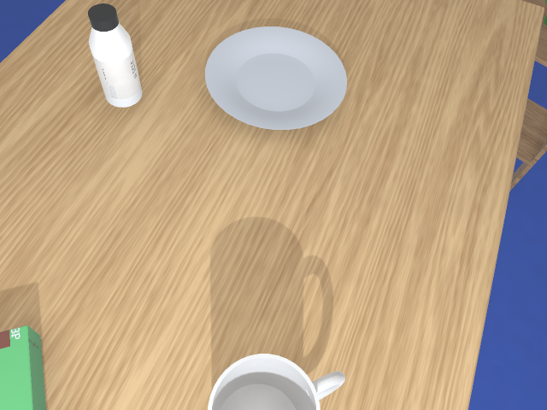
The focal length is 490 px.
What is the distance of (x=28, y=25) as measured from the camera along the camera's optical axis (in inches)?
79.18

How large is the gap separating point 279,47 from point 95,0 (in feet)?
0.94

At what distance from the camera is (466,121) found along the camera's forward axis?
2.154 feet

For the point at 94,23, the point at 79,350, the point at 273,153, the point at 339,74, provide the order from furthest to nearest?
the point at 339,74 > the point at 273,153 > the point at 94,23 > the point at 79,350

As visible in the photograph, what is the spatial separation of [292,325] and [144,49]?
1.418ft

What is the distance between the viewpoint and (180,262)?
1.716 ft

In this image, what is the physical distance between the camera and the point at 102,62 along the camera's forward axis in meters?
0.56

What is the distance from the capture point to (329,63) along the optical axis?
0.68 m

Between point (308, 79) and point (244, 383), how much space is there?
1.342ft

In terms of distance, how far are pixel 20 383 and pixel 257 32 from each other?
52.1 cm

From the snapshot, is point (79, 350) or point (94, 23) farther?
point (94, 23)

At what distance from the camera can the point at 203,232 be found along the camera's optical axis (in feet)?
1.78

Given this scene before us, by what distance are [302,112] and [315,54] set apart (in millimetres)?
108

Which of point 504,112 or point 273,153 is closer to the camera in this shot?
point 273,153

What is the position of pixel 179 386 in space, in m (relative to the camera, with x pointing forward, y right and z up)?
(0.460, -0.088, -0.170)

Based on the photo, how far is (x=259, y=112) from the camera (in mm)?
627

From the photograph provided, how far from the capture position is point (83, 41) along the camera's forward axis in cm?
68.1

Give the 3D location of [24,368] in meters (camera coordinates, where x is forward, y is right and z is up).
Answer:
(0.423, -0.215, -0.141)

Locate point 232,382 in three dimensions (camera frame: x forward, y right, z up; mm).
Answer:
(413, -34, -149)

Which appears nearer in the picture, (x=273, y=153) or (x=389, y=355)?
(x=389, y=355)

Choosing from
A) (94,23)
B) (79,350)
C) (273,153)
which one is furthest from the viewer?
(273,153)

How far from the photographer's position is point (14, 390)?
1.358ft

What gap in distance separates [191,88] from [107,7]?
15.0 cm
